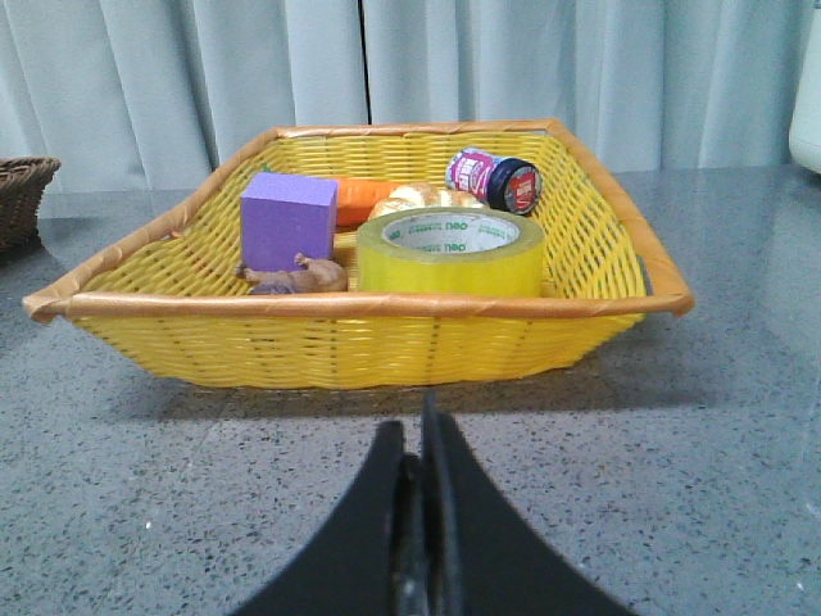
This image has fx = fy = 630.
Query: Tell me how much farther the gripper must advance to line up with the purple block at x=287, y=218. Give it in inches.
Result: Approx. 12.6 inches.
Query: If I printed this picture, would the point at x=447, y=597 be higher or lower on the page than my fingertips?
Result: Lower.
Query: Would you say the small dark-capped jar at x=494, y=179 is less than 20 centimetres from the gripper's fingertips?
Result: Nope.
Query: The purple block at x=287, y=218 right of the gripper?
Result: Nope.
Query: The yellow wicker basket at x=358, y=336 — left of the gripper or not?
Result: Yep.
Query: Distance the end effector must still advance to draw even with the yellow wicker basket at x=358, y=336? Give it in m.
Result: Approx. 0.166 metres.
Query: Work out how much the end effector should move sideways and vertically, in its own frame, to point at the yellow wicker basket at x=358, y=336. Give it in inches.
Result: Left by 1.0 inches / down by 1.9 inches.
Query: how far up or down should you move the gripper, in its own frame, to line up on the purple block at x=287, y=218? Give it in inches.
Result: Down by 1.3 inches.
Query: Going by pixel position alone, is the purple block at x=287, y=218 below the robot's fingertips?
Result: Nope.
